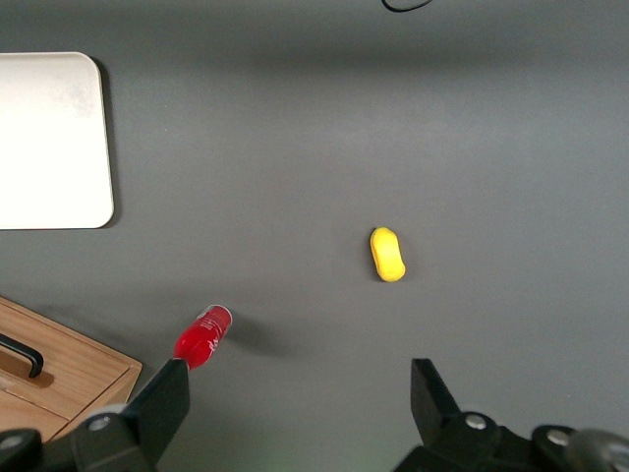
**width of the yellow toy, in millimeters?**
It's about 38 mm across.

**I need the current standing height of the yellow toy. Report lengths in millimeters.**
It stands 55 mm high.

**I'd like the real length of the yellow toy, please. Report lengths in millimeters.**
Estimated 86 mm.

